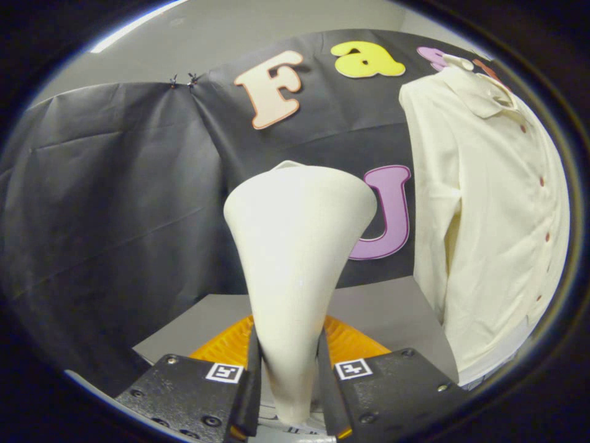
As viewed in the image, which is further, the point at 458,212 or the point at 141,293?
the point at 141,293

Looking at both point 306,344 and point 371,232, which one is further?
point 371,232

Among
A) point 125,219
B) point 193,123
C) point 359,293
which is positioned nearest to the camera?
point 359,293

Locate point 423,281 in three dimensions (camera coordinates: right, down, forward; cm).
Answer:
(22.6, 11.7, 28.7)

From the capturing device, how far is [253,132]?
57.7 cm

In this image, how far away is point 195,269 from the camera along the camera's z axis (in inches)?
20.83

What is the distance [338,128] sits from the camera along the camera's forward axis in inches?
20.13

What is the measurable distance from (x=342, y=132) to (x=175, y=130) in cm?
56.2

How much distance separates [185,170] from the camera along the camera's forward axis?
56.3 cm

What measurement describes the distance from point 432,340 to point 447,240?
0.147 m

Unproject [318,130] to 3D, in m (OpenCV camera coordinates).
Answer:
(0.068, -0.302, 0.528)

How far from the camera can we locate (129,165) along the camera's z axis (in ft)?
1.417

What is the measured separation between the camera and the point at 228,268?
59.7 centimetres

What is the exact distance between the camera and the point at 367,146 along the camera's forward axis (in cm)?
50.3

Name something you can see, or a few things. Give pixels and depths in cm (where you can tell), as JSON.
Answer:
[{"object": "cream shirt", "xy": [490, 209]}, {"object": "grey tabletop", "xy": [383, 314], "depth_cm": 25.3}, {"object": "steamer", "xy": [294, 258]}]

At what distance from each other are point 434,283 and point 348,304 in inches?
5.94

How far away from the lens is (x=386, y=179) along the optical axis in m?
0.499

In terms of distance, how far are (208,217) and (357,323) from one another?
0.521 meters
